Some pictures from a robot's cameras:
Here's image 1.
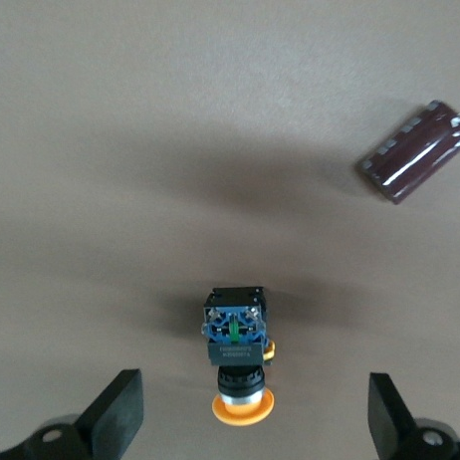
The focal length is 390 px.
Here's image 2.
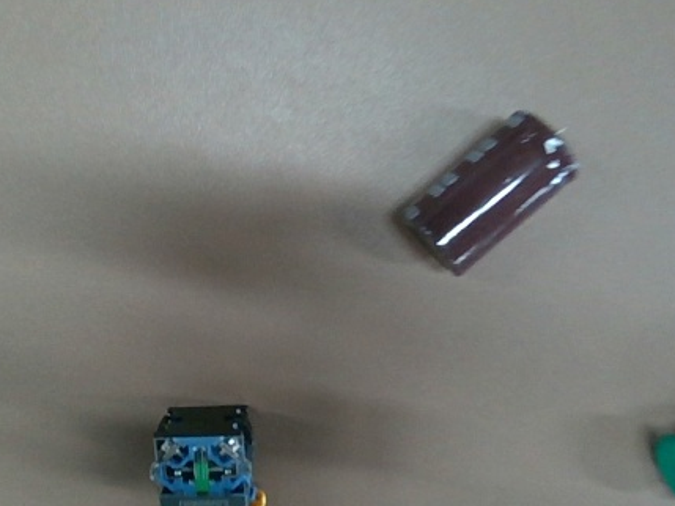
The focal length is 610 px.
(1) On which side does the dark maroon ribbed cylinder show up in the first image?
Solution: right
